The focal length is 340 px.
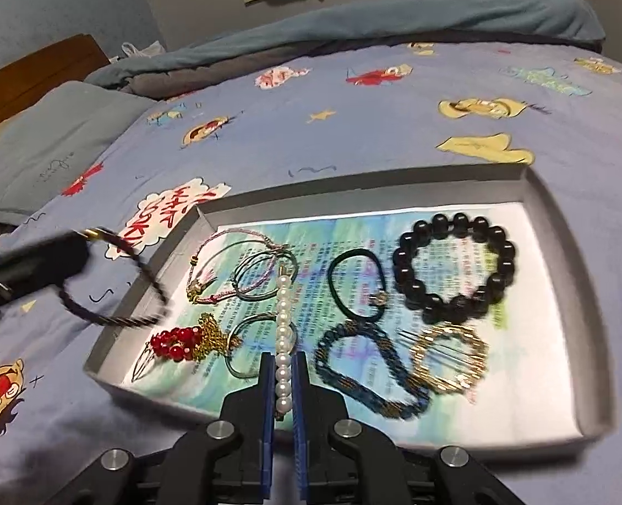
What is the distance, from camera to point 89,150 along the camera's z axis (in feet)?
2.399

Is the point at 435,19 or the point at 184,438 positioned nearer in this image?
the point at 184,438

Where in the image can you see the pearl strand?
(283, 340)

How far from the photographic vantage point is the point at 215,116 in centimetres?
66.5

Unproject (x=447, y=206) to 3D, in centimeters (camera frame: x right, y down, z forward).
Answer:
(10.5, -3.7, 24.5)

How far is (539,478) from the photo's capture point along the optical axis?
9.4 centimetres

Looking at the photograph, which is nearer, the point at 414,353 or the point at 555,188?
the point at 414,353

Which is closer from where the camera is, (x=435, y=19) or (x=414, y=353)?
(x=414, y=353)

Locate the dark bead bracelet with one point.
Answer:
(114,296)

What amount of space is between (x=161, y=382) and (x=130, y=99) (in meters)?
1.135

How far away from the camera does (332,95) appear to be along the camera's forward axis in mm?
563

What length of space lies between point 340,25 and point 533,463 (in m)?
1.089

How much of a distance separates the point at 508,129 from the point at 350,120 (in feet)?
0.702

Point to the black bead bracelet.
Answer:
(455, 268)

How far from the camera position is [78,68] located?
114.9cm

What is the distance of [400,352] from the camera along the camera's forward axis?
0.562 ft

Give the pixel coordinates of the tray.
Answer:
(582, 318)

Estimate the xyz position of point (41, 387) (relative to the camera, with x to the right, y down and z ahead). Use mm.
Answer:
(-240, 117, 214)

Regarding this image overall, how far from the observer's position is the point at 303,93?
0.619m

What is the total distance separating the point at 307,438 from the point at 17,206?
2.781 ft

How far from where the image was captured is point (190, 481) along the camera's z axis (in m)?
0.055
